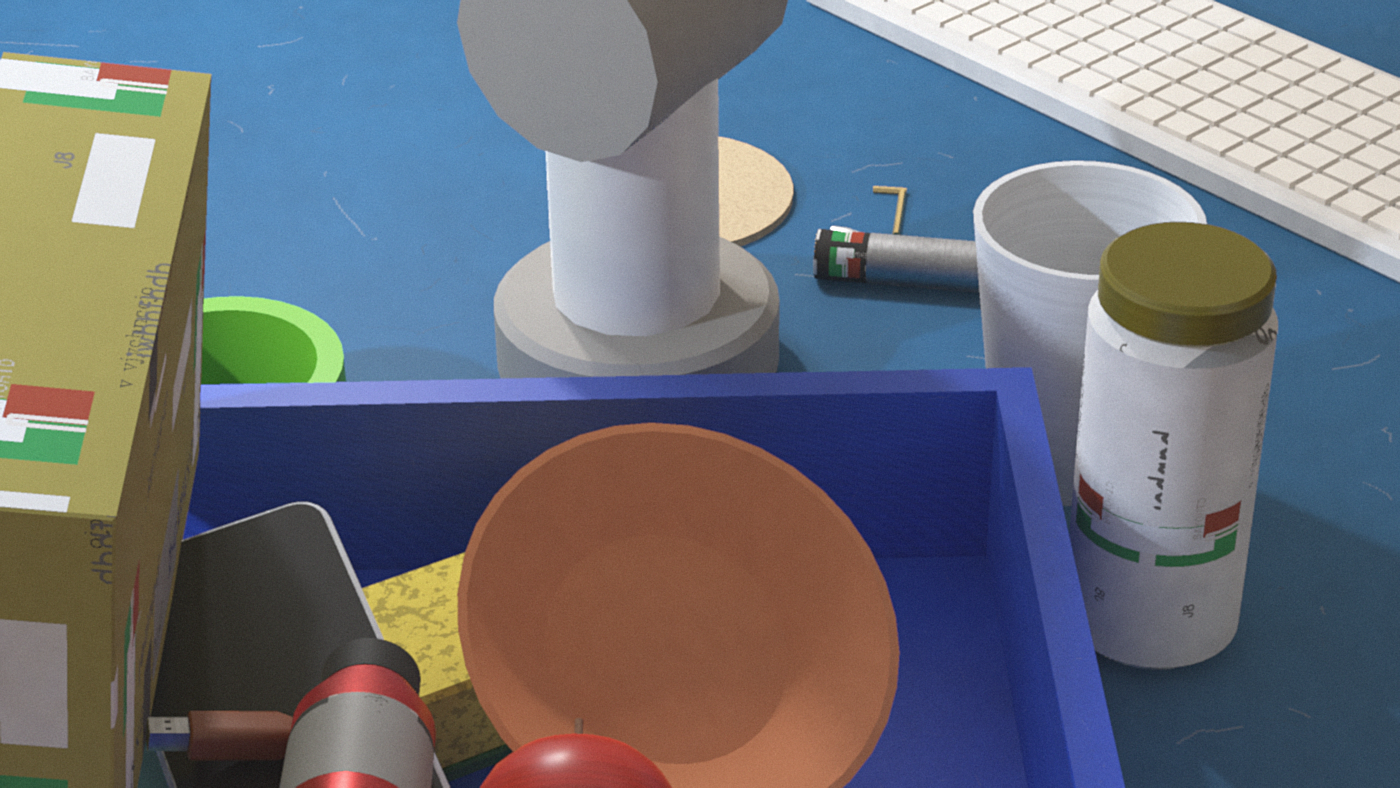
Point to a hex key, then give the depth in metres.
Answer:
(900,204), 1.144 metres

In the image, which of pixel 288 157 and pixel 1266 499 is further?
pixel 288 157

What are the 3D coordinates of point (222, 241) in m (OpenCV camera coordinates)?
(-0.206, -0.066, 1.131)

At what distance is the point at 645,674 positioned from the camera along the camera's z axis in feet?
2.680

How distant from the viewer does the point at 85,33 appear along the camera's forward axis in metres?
1.296

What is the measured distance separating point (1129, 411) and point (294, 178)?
0.479 metres

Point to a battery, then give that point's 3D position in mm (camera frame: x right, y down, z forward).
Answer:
[896, 260], at (81, -55, 1081)

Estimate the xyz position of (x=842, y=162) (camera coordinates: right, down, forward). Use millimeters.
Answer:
(64, -104, 1181)

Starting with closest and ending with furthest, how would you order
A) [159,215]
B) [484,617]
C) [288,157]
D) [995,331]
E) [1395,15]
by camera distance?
[159,215] < [484,617] < [995,331] < [288,157] < [1395,15]

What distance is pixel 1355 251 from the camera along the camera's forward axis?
1.101 metres

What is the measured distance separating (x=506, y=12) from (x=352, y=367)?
0.613 ft

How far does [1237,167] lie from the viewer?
114.5cm

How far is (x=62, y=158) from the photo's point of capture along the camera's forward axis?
2.463 feet

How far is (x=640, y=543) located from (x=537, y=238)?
31.7cm

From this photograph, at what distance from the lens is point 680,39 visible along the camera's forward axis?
3.005ft

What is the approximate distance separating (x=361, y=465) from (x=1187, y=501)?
0.283m

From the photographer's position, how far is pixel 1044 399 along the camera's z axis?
0.939m

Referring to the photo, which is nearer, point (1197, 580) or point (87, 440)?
point (87, 440)

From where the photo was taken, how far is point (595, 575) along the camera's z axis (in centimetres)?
82.9
